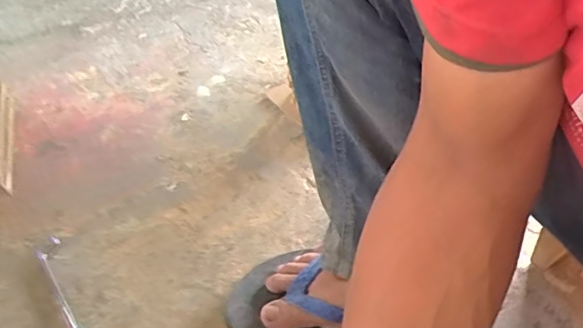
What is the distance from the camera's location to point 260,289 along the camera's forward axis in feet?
1.91

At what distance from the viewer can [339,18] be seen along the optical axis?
378 millimetres

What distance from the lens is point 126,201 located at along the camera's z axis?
716 millimetres

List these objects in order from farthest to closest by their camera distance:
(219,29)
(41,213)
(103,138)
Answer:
(219,29) > (103,138) > (41,213)

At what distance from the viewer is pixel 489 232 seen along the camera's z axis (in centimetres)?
30.9

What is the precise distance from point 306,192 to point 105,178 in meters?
0.28

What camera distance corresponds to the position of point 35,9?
3.623ft

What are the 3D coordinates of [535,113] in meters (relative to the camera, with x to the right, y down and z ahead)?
(0.140, -0.029, 0.275)

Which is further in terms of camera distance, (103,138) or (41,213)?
(103,138)

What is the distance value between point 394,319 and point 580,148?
158mm

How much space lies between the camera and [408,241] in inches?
12.39

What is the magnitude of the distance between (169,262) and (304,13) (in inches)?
14.62

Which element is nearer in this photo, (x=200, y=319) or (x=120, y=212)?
(x=200, y=319)

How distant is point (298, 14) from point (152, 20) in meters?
0.69

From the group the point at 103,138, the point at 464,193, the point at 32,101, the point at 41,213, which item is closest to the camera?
the point at 464,193

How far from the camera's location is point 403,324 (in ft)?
1.03

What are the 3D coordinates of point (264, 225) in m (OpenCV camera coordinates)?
(-0.032, 0.078, 0.669)

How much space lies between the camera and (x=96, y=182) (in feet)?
2.46

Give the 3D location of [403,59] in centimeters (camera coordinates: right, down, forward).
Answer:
(8.8, -8.2, 38.7)

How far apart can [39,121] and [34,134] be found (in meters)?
0.03

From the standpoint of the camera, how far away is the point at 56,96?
888mm

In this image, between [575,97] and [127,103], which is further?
[127,103]

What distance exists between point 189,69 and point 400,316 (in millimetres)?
695
